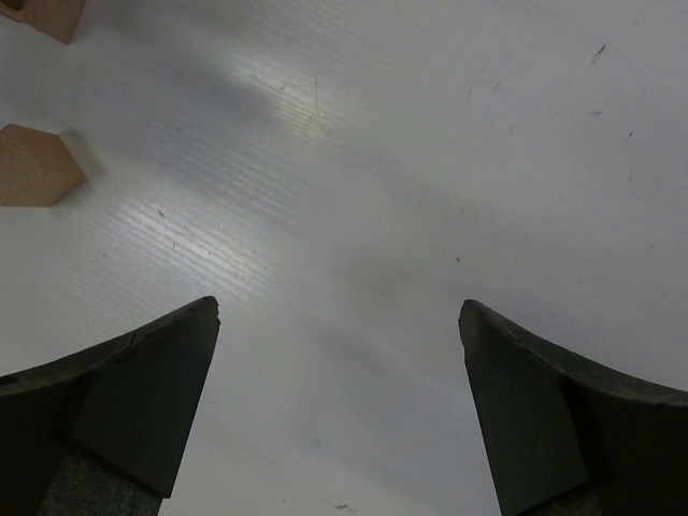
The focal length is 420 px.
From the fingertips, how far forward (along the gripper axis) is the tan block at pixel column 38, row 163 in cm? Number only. 8.4
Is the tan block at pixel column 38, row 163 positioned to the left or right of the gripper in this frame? left
